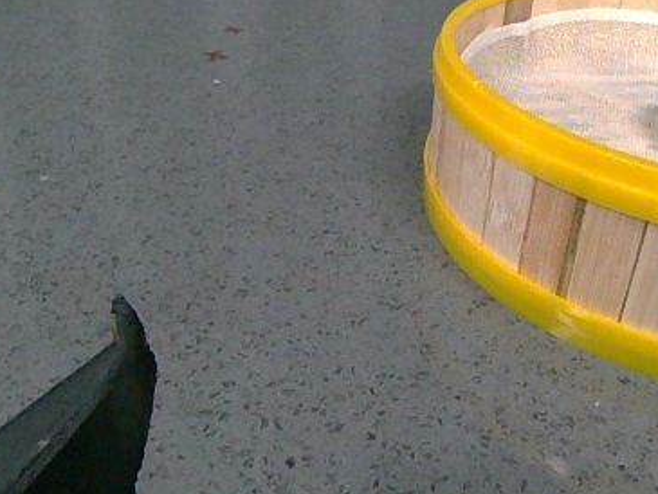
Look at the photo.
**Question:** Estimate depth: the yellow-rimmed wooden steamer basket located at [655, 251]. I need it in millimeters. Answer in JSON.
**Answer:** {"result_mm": 191}

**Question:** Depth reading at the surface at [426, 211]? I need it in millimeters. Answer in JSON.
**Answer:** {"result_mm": 284}

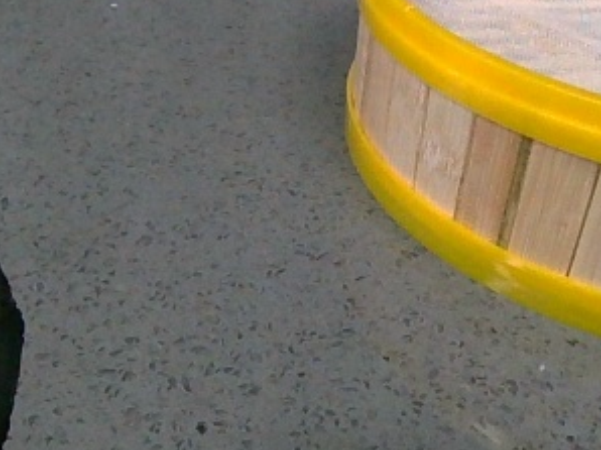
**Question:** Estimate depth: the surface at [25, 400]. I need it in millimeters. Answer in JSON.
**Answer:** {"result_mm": 192}

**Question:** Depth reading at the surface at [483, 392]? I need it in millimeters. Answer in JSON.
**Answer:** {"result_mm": 204}

